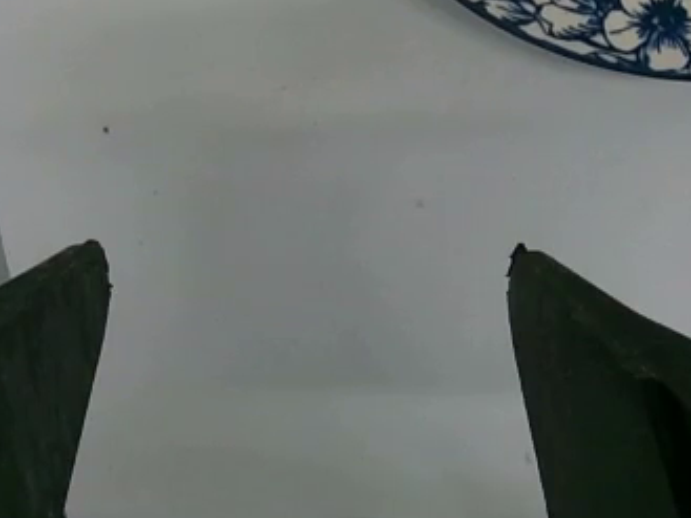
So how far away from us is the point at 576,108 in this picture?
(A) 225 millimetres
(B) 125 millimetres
A

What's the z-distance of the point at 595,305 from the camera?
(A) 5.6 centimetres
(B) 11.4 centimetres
B

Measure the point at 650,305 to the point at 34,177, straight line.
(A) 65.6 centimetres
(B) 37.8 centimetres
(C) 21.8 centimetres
C

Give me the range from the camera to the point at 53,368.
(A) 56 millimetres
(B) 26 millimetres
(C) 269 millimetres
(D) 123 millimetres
D

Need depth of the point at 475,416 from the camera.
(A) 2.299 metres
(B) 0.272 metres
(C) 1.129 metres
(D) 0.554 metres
B

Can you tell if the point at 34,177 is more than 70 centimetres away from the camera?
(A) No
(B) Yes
A

